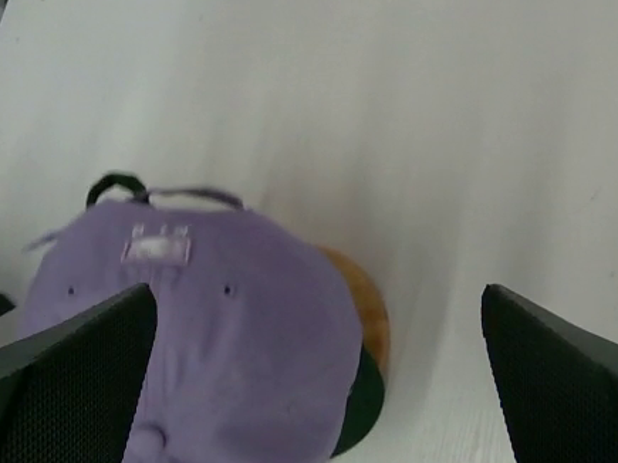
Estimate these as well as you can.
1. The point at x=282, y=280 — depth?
10.7 inches
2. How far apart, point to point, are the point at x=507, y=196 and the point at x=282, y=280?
8.8 inches
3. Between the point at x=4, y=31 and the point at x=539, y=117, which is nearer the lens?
the point at x=539, y=117
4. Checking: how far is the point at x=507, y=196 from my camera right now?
16.3 inches
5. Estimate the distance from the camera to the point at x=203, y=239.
10.3 inches
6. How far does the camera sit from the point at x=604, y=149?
15.4 inches
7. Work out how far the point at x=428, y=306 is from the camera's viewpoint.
16.7 inches
